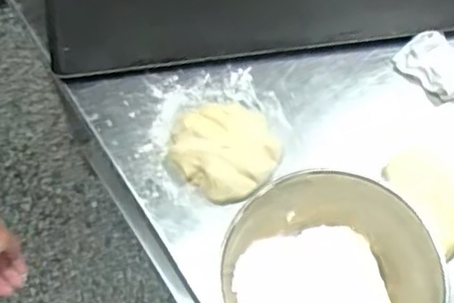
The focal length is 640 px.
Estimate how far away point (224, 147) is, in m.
0.78
